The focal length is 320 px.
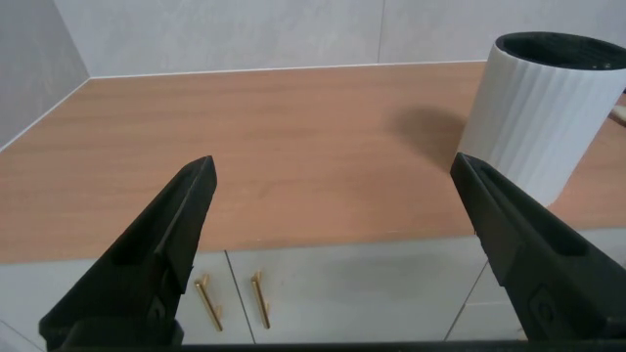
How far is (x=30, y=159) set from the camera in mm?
550

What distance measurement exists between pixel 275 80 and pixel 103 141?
40.0cm

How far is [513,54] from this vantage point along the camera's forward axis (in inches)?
13.95

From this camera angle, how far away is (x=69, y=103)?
0.713 metres

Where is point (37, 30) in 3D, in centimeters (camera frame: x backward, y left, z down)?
(-65.7, 58.4, -32.1)

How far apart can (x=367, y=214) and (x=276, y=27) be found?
1.884ft

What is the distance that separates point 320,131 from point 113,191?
0.357m

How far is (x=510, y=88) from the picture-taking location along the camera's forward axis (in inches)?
14.21

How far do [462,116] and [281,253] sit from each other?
18.30 inches

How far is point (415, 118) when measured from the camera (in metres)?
0.631

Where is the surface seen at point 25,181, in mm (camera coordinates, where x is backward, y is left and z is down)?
(-504, 467, -1)

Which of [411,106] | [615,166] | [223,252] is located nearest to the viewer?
[223,252]

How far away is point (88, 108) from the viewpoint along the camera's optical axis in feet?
2.281

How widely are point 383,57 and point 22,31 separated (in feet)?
2.646

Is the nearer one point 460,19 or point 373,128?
point 373,128

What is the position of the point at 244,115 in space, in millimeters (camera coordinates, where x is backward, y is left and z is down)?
(-652, 143, -136)

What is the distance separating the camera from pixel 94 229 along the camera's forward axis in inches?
16.69

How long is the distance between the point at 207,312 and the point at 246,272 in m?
0.119

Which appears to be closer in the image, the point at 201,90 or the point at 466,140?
the point at 466,140

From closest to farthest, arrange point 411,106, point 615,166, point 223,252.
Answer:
1. point 223,252
2. point 615,166
3. point 411,106

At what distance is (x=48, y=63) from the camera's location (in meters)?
0.683

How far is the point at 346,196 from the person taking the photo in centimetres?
46.3

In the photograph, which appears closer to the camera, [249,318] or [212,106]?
[249,318]
